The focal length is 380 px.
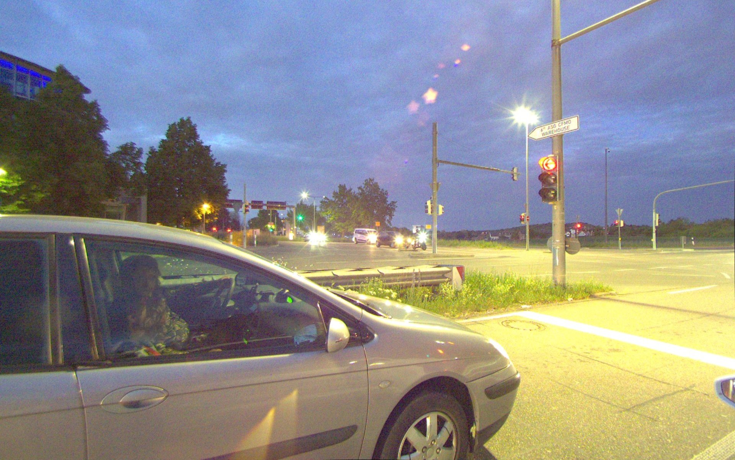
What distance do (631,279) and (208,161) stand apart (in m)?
38.4

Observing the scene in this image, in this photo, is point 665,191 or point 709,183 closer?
point 709,183

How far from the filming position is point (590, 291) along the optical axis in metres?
9.40

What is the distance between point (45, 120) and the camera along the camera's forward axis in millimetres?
25420

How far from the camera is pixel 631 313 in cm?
715

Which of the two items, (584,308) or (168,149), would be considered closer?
(584,308)

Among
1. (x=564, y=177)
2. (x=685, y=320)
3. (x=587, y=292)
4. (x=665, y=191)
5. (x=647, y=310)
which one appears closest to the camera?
(x=685, y=320)

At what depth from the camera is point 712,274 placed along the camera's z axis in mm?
14854

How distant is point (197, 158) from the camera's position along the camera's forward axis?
1600 inches

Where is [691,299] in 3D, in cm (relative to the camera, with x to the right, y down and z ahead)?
(748, 150, 877)

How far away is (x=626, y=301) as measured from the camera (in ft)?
27.7

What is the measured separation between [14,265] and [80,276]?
32.5 inches

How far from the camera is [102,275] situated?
2113 mm

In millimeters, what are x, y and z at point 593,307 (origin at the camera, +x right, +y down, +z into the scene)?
(4584, 1467, 7747)

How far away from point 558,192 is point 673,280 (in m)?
6.55

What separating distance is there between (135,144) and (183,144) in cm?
943

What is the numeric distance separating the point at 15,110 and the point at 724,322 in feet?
109

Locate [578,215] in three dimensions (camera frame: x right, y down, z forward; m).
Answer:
(26.46, -2.12, 48.00)

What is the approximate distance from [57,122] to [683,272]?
35.5 meters

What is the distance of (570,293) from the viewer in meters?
8.95

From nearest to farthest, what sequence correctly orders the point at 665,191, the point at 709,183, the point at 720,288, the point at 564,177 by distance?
the point at 564,177 → the point at 720,288 → the point at 709,183 → the point at 665,191

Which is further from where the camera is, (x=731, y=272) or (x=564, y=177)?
(x=731, y=272)

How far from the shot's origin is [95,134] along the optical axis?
27.5 metres
